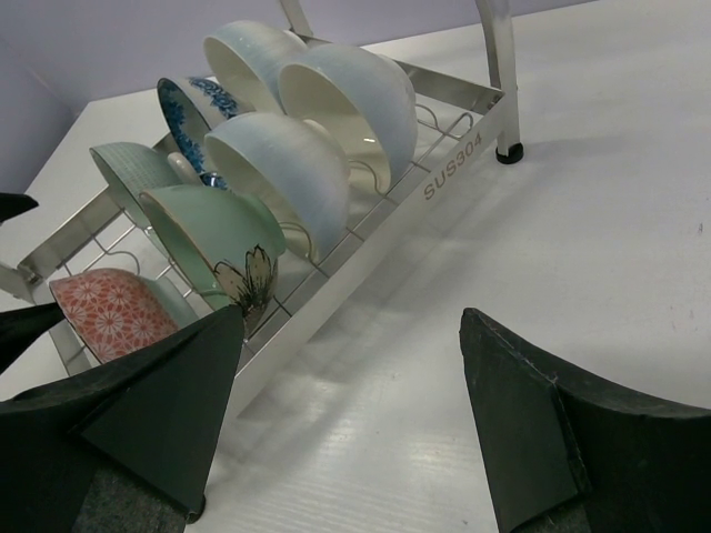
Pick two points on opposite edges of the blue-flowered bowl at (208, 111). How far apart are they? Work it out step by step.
Physical size ~ 6.2 cm
Edges: (176, 142), (214, 82)
Size in the image = sqrt((214 - 176)**2 + (142 - 82)**2) = 71 px
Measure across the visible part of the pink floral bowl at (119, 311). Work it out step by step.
Physical size ~ 6.1 cm
Edges: (73, 327), (159, 284)
Size in the image = sqrt((159 - 73)**2 + (327 - 284)**2) = 96 px
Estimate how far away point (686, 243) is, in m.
0.299
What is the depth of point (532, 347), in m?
0.107
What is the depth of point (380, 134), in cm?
29.8
